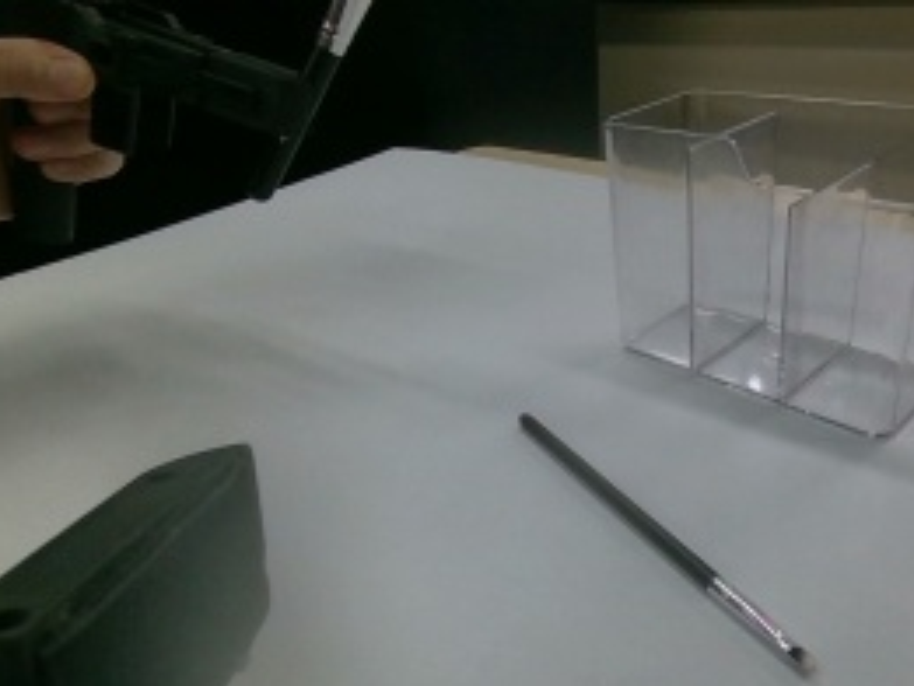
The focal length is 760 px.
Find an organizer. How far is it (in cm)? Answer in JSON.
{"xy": [796, 201], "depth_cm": 24.2}
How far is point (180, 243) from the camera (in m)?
0.539
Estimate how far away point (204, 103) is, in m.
0.306
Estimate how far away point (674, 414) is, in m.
0.300
